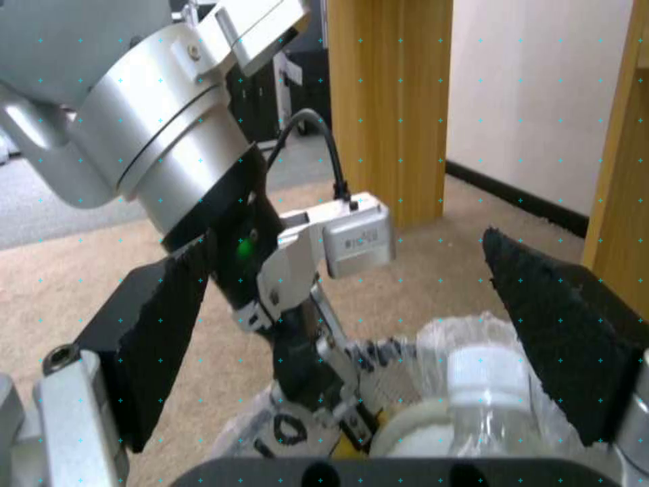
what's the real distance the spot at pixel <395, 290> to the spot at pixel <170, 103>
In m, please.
0.730 metres

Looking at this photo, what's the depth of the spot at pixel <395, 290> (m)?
0.818 metres

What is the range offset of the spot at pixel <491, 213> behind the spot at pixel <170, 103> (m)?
0.937 metres

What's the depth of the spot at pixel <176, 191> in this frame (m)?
0.147 metres

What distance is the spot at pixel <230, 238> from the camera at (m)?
0.157 metres

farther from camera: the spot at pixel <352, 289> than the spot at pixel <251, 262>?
yes

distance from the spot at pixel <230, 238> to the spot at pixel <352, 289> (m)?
0.704 metres

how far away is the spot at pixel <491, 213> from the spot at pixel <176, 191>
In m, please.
1.115 metres

